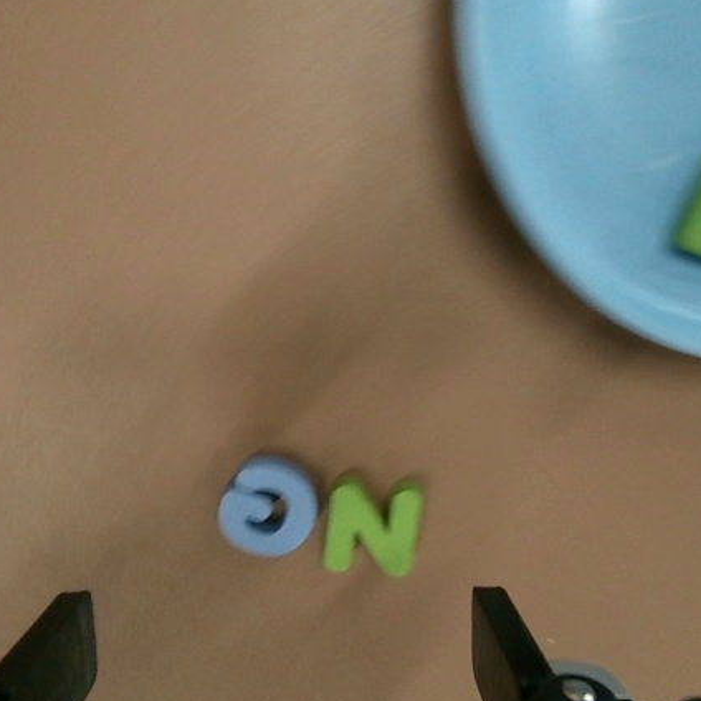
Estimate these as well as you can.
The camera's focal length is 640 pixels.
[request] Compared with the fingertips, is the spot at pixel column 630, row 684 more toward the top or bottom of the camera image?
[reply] The spot at pixel column 630, row 684 is nearer the bottom of the camera image than the fingertips.
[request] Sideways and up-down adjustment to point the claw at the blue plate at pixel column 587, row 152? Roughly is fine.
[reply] Aligning the claw with the blue plate at pixel column 587, row 152 in the gripper's frame takes 4 inches to the right and 5 inches up.
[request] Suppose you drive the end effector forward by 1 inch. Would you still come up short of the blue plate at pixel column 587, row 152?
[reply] Yes
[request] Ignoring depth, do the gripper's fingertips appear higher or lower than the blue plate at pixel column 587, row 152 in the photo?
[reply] In the photo, the gripper's fingertips appear lower than the blue plate at pixel column 587, row 152.
